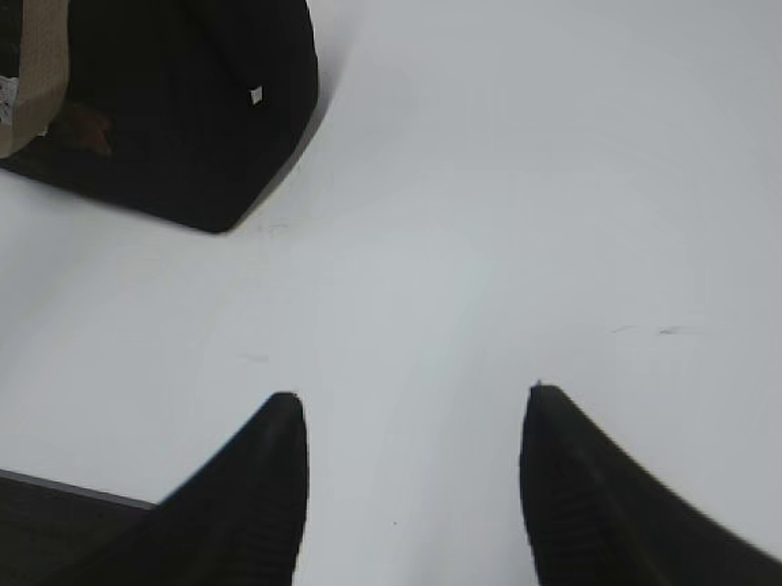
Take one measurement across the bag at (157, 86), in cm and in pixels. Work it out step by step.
Real size ≈ 15.3 cm
Endpoints: (70, 61), (305, 130)
Size in pixels = √((305 - 70)² + (130 - 61)²) = 245 px
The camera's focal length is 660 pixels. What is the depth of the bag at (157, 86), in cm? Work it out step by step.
Depth = focal length · real size / size in pixels = 660 · 15.3 / 245 = 41.2 cm
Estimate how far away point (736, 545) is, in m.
0.07
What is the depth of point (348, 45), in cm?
57.7
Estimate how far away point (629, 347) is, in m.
0.40
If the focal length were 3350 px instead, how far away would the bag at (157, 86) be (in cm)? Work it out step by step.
Depth = focal length · real size / size in pixels = 3350 · 15.3 / 245 = 209.2 cm
